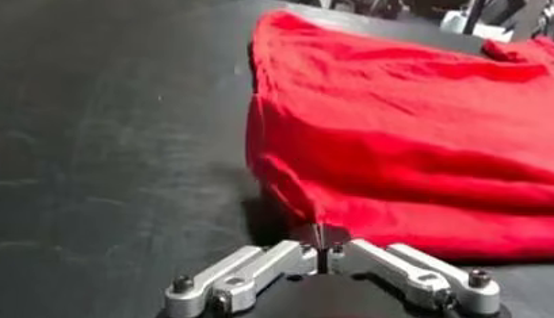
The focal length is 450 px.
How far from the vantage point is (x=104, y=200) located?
0.241 metres

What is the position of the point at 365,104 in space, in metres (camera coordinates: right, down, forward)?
(0.075, -0.046, 0.371)

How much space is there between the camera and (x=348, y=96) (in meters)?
0.378

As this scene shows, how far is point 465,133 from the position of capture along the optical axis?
1.193ft

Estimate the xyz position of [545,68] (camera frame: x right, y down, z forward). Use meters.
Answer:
(0.324, -0.109, 0.513)

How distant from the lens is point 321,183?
266 mm

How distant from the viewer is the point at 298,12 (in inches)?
21.95

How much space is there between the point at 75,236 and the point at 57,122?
0.335 feet

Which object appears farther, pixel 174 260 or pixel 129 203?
pixel 129 203

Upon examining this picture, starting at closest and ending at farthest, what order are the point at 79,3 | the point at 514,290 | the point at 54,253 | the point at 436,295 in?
the point at 436,295, the point at 54,253, the point at 514,290, the point at 79,3

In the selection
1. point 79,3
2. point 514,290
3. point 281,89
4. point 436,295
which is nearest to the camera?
point 436,295

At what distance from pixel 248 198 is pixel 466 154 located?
143 mm

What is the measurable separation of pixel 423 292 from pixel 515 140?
267mm

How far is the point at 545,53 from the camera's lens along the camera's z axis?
58.9cm

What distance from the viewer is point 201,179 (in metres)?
0.268

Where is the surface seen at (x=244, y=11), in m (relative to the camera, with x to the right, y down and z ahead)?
(-0.038, -0.173, 0.515)

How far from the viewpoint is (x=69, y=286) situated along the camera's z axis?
0.197m

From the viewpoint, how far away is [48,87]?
319 millimetres

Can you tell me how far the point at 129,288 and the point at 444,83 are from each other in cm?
36.8

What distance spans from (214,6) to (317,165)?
325mm

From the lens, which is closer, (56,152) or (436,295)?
(436,295)

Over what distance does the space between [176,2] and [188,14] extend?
0.125ft

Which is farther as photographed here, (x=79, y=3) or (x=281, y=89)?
(x=79, y=3)
